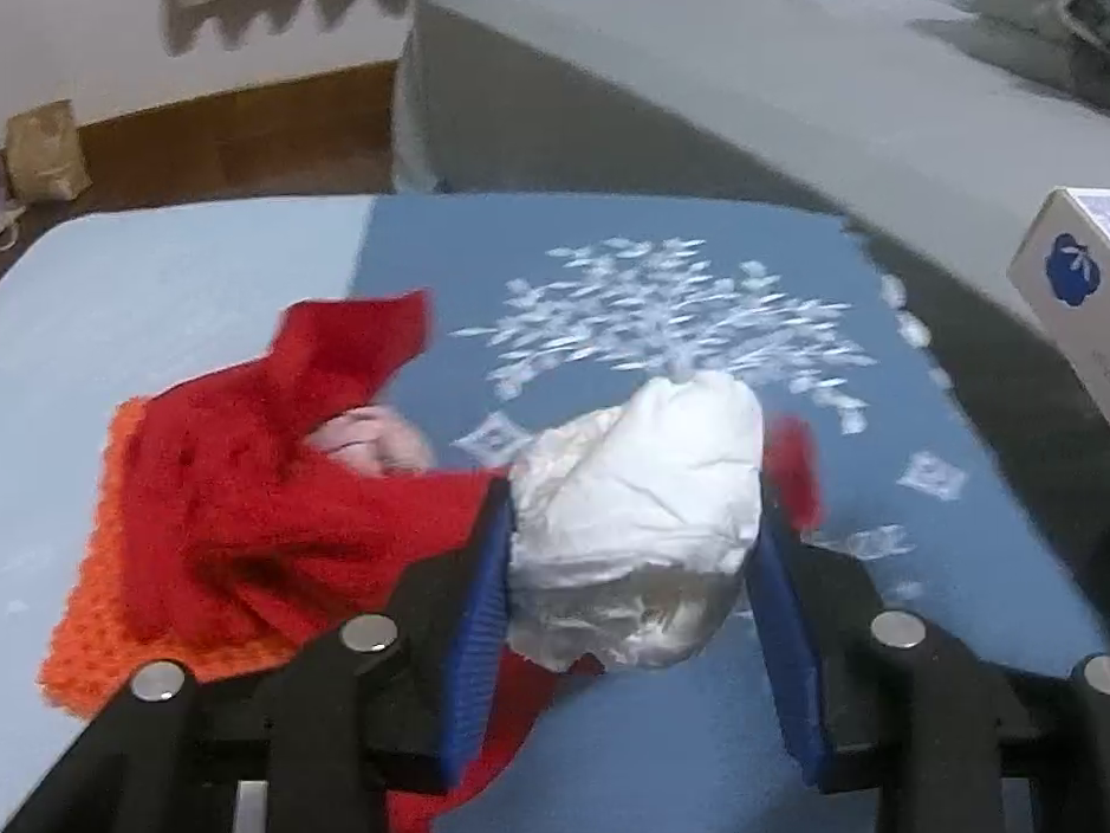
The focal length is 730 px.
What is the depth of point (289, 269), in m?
0.395
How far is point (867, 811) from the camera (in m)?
0.174
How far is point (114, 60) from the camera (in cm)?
155.6
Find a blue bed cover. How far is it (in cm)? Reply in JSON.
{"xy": [690, 308], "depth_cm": 39.7}
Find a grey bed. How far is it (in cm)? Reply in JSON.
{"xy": [809, 95], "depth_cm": 95.9}
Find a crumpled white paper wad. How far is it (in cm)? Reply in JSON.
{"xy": [643, 521], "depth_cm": 9.8}
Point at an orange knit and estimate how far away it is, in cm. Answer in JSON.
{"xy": [88, 639], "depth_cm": 16.4}
